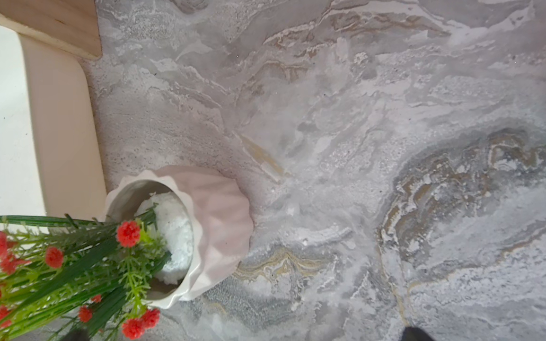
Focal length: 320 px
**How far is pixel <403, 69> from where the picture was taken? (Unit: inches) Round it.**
9

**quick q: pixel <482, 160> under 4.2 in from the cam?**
No

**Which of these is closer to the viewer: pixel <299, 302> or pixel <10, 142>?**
pixel <299, 302>

